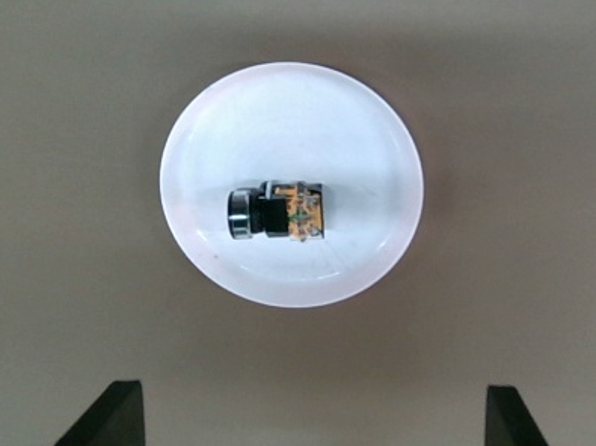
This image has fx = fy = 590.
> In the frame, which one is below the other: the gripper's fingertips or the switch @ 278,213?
the gripper's fingertips
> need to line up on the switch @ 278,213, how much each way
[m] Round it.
0.04 left, 0.01 up
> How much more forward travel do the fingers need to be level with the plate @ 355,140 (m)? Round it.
0.26
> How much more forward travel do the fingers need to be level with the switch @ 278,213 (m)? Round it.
0.24
